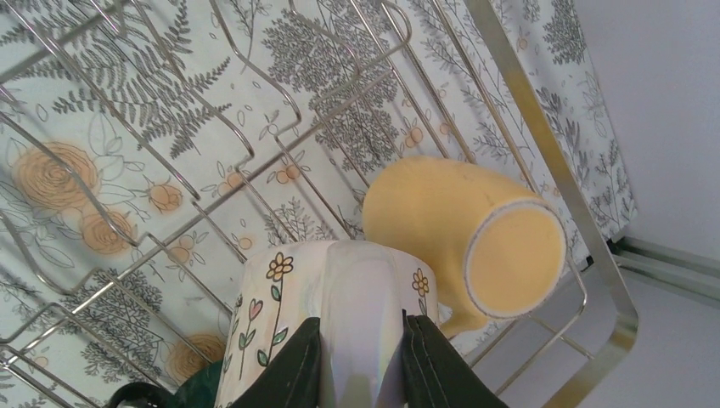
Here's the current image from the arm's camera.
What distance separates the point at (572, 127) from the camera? 0.320 m
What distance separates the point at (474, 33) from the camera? 0.275 m
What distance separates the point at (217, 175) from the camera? 0.237 m
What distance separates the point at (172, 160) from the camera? 0.227 m
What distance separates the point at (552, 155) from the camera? 0.185 m
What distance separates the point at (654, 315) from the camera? 0.329 m
